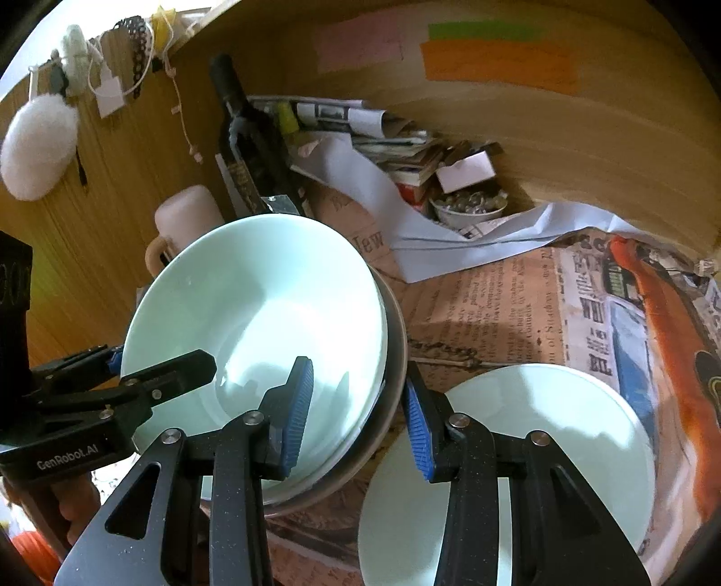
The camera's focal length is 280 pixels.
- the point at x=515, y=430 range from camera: 5.6 inches
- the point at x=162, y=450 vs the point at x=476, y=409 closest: the point at x=162, y=450
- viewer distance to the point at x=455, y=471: 2.4 inches
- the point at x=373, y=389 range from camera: 3.6 inches
